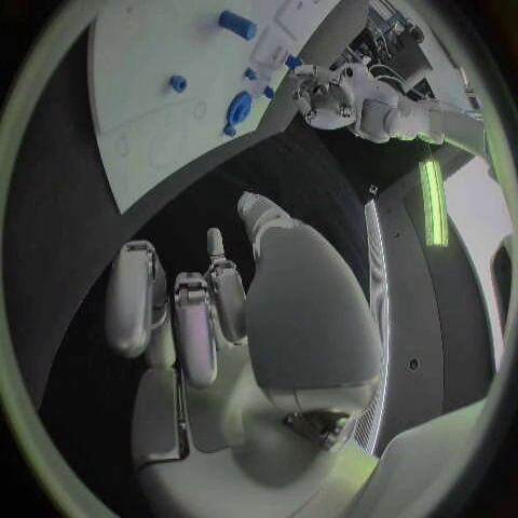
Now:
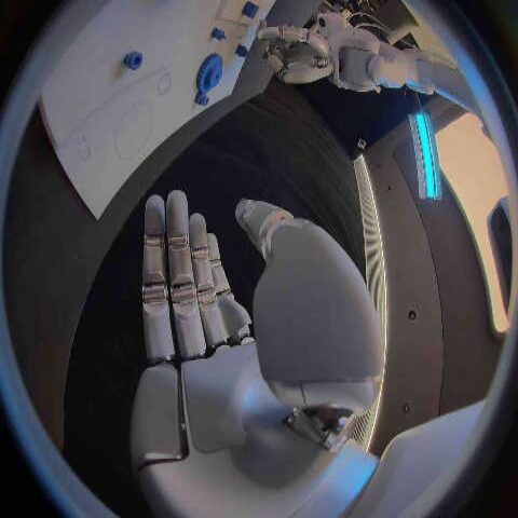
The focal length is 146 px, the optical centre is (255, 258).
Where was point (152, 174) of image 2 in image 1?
[177, 187]
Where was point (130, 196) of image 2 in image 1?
[154, 202]
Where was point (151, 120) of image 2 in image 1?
[185, 139]
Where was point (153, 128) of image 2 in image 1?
[186, 147]
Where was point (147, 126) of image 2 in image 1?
[181, 144]
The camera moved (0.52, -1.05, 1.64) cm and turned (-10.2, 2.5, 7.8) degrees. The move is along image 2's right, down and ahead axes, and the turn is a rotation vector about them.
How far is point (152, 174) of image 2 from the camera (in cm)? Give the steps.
In image 1: (177, 187)
Lens distortion: too large to triangulate
Estimated depth ≈ 23.6 cm
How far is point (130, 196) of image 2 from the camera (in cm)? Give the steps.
In image 1: (154, 202)
Lens distortion: too large to triangulate
Estimated depth ≈ 19.3 cm
